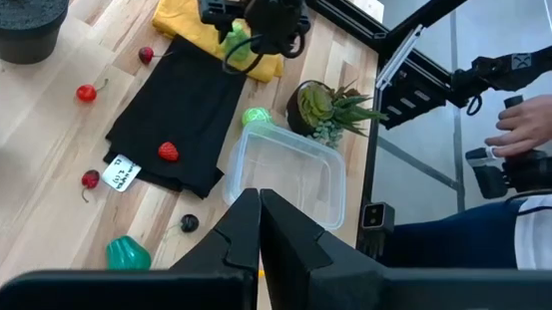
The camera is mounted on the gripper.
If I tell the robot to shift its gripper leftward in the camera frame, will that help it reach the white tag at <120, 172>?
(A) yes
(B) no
(A) yes
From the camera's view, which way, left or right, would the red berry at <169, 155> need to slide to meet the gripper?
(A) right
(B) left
(A) right
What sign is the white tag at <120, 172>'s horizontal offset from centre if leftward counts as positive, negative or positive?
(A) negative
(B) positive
(B) positive
